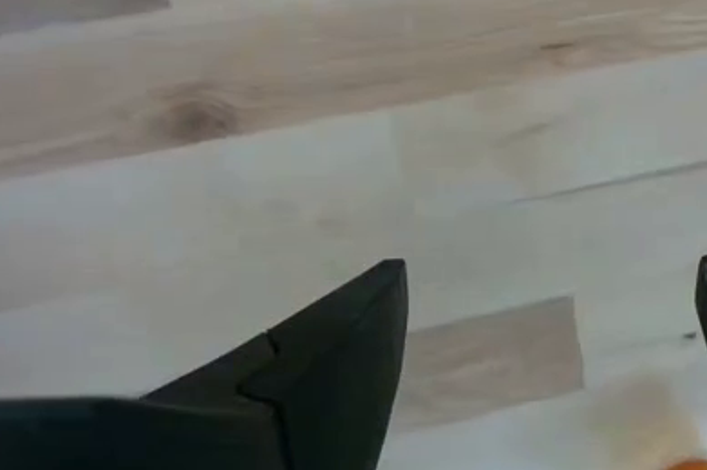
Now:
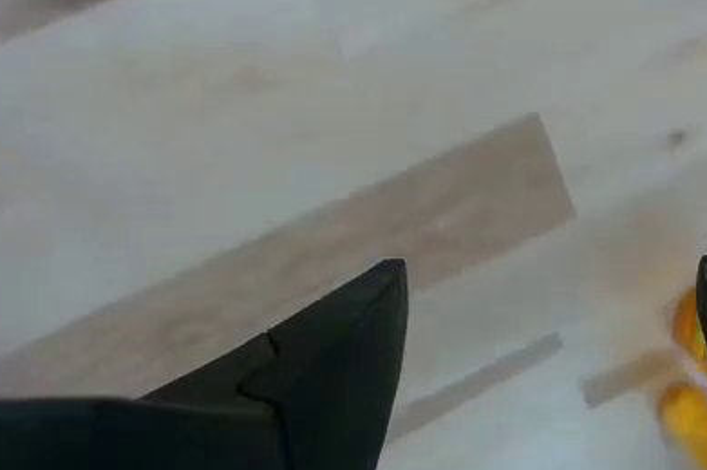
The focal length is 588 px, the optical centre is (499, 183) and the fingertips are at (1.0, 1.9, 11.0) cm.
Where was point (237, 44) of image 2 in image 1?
[321, 194]
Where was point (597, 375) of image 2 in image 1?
out of view
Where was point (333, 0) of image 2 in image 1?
[414, 172]
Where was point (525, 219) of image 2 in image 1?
[537, 383]
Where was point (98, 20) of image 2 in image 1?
[205, 153]
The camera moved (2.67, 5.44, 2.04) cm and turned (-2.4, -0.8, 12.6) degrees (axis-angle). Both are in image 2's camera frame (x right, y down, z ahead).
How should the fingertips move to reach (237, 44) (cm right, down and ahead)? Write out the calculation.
Same point in image 1: (321, 194)
Lens distortion: small
Corrected for the turn = (321, 194) rotated by (2.4, 0.8, -12.6) degrees = (334, 207)
Disparity in y = 207 − 44 = 163 px
Pixels from centre = 207 − 183 = 24 px
Depth = (focal length × move down − pixels from centre × move ahead) / disparity = (588 × 5.44 − 24 × 2.04) / 163 = (3198.72 − 48.96) / 163 = 3149.76 / 163 = 19.3 cm
Right of the camera = (x − centre x) × depth / focal length = (237 − 499) × 19.3 / 588 = -8.6 cm
Down from the camera = (y − centre y) × depth / focal length = (44 − 183) × 19.3 / 588 = -4.6 cm
Offset = (right, down, depth) − fingertips = (-8.6, -4.6, 19.3) − (1.0, 1.9, 11.0) = (-9.6, -6.5, 8.3) cm
Would closing now pinch that exact spot? no
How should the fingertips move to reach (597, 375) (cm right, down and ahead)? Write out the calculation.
Same point in image 1: out of view, so can't triangulate
Depth by eye ≈ 25.6 cm
Right of the camera = (x − centre x) × depth / focal length = (597 − 499) × 25.6 / 588 = 4.3 cm
Down from the camera = (y − centre y) × depth / focal length = (375 − 183) × 25.6 / 588 = 8.4 cm
Offset = (right, down, depth) − fingertips = (4.3, 8.4, 25.6) − (1.0, 1.9, 11.0) = (3.3, 6.5, 14.6) cm
Would closing now pinch that exact spot? no
